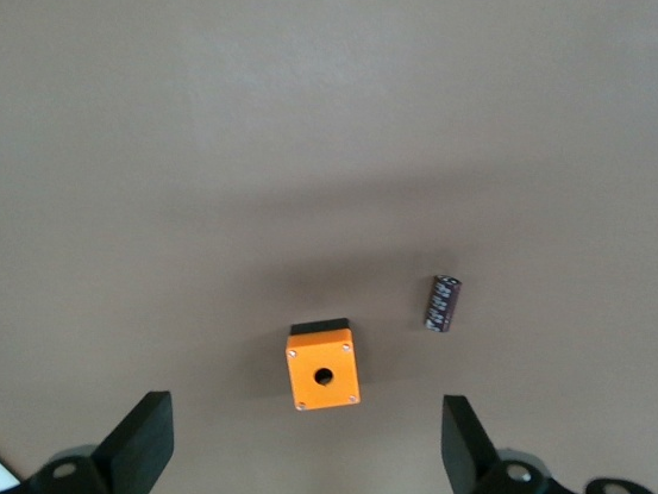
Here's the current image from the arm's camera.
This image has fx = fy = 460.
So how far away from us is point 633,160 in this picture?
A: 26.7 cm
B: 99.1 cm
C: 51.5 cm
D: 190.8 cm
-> C
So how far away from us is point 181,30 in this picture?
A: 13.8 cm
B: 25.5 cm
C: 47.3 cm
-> C
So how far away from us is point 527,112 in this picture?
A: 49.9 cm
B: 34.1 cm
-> A
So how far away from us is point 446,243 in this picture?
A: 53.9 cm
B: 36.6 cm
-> A
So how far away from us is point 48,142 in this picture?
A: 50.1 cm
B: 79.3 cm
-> A
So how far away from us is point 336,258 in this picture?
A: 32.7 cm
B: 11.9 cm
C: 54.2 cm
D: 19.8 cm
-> C
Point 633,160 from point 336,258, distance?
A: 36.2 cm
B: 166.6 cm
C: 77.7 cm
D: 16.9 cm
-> A
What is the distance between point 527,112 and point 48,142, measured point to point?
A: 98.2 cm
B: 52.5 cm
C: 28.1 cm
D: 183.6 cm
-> B
